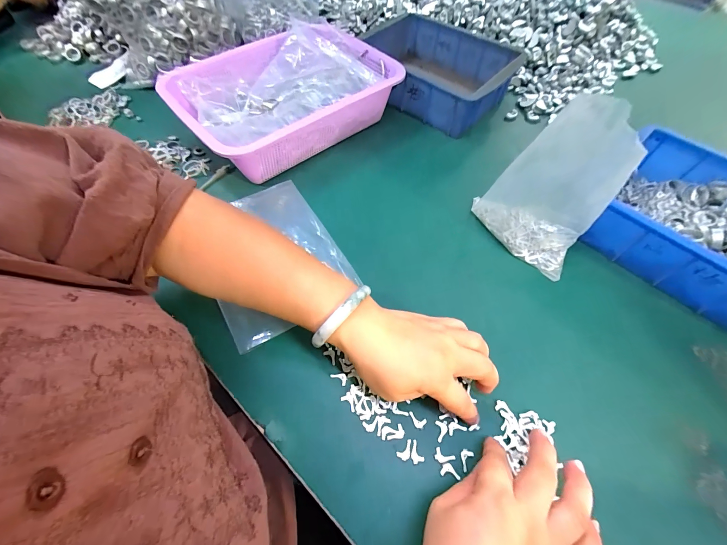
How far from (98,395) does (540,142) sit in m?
0.380

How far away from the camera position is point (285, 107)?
45.1 centimetres

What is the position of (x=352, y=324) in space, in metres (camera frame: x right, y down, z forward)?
(-0.008, 0.041, 0.243)

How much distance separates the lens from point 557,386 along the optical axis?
0.299 meters

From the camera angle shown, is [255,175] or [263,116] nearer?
[255,175]

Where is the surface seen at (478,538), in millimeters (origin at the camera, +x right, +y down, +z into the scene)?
(69, 159, 185)

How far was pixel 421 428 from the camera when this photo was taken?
278 millimetres

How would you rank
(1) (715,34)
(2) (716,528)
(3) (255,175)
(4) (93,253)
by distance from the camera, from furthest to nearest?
(1) (715,34)
(3) (255,175)
(2) (716,528)
(4) (93,253)

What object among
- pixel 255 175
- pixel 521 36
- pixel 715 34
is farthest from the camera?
pixel 715 34

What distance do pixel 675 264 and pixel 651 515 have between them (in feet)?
0.782

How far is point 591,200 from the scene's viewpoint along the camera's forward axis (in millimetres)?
293

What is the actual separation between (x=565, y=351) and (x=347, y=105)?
0.387 meters

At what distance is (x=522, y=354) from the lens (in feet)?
1.031

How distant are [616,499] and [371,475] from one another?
7.91 inches

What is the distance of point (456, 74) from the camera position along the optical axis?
578mm

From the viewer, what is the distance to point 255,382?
11.83 inches

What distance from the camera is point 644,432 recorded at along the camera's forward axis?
0.278 m

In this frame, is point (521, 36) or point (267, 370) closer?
point (267, 370)

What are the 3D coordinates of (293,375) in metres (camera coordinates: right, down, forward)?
(-0.069, 0.101, 0.303)

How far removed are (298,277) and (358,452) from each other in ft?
0.533

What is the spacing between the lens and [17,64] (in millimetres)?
608

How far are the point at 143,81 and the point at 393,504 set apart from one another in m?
0.723
